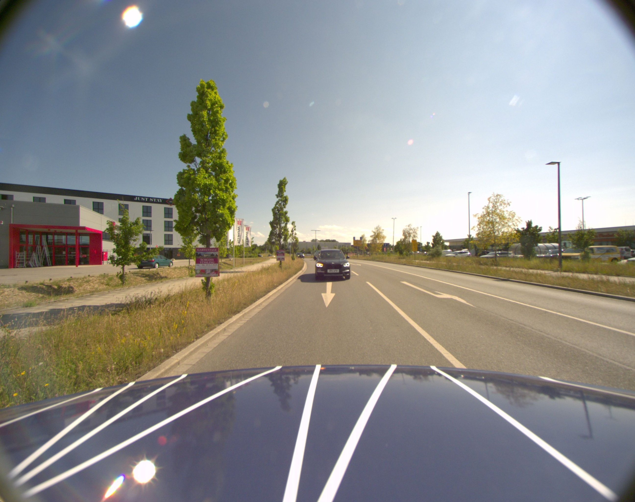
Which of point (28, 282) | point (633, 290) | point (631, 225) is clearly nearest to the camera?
point (633, 290)

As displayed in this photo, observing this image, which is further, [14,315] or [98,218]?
[98,218]

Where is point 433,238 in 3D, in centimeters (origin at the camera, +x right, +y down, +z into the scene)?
(2136, -273, 4145)

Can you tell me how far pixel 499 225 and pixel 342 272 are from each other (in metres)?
19.7

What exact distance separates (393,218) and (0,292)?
59.9m

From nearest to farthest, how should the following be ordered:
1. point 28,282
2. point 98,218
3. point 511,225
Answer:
point 28,282 → point 511,225 → point 98,218

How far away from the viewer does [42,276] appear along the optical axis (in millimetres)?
16337

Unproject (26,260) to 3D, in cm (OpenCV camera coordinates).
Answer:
(-3122, 76, 2383)

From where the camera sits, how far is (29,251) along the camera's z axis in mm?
23675

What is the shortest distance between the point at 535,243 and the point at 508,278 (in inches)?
725

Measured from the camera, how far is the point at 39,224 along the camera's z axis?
75.2ft

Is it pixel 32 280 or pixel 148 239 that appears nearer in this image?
pixel 32 280

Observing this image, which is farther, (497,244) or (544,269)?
(497,244)

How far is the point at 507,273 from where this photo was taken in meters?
12.6

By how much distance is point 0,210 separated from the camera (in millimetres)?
21694

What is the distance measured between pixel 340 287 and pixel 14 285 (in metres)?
17.4

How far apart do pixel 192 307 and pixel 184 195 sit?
312 cm

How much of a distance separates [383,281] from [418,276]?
382cm

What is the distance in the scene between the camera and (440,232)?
1611 inches

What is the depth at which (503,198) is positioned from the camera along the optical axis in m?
21.9

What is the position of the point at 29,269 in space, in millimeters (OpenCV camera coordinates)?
(-27615, 1527, 21253)

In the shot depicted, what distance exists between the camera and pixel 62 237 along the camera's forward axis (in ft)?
96.5

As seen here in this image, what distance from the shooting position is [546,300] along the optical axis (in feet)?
24.0
